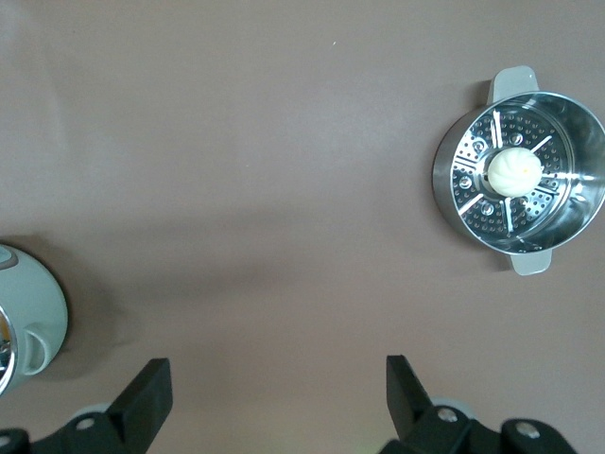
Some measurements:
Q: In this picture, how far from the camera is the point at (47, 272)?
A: 61 cm.
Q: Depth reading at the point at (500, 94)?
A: 53 cm.
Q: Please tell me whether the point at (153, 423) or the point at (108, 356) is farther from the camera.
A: The point at (108, 356).
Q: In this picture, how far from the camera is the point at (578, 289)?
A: 64 cm.
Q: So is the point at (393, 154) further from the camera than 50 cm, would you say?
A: Yep.
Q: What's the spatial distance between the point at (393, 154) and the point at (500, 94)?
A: 17 cm.
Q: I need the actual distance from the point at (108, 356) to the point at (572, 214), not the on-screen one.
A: 83 cm.
